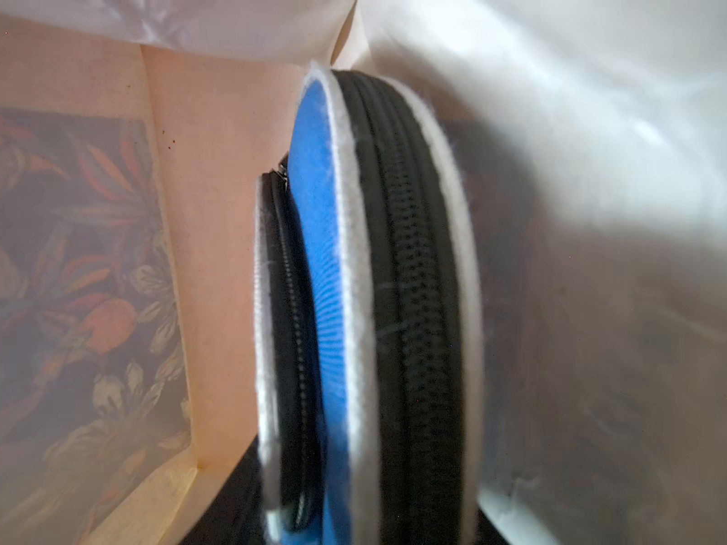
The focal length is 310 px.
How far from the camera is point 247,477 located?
0.227 ft

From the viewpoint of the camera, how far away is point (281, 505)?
0.060 m

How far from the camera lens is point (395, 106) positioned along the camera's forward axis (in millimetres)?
62

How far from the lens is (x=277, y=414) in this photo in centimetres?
6.0

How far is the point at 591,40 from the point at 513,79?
0.037 feet

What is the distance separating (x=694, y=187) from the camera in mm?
47

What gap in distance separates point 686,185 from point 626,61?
19 mm

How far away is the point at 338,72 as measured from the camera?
0.210ft

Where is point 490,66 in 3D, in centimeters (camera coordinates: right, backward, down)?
(2.4, -6.0, -3.7)

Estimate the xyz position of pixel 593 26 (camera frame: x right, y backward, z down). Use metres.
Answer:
(0.036, -0.050, -0.036)

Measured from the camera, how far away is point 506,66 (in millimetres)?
58

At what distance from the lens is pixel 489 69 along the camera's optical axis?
0.197ft

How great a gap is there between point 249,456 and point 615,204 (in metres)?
0.091

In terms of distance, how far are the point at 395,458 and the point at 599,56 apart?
0.068 m
